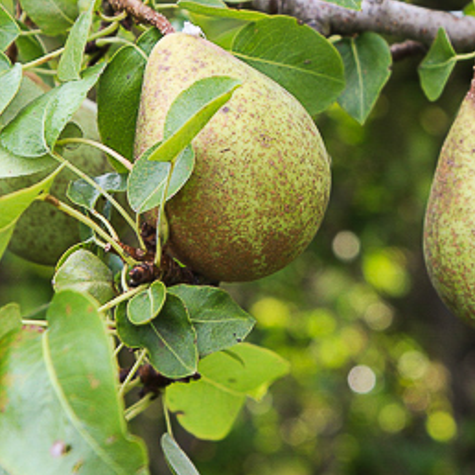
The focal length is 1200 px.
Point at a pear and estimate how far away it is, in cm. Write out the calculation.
Position in the image: (236, 166)
Opposite edges: (186, 34), (275, 271)
Apparent span = √((275 - 186)² + (271 - 34)²) = 253 px
Physical span ≈ 9.3 cm
Distance = focal length · physical span / apparent span = 1200 · 9.3 / 253 = 44.1 cm
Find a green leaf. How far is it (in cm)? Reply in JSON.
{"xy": [63, 407], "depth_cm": 35.7}
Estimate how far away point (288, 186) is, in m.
0.443
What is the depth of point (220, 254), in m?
0.441
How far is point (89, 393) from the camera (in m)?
0.357
